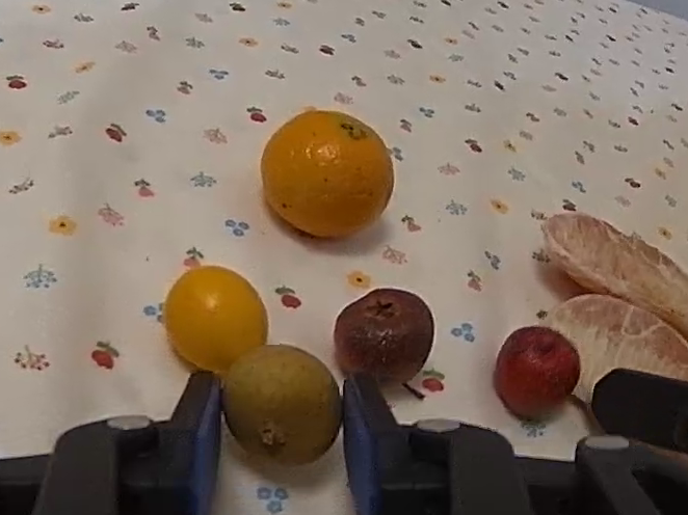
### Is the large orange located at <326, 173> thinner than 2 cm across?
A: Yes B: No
B: No

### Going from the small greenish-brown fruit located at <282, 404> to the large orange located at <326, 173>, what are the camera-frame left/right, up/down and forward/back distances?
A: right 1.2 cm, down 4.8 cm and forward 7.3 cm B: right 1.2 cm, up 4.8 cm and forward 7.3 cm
B: right 1.2 cm, up 4.8 cm and forward 7.3 cm

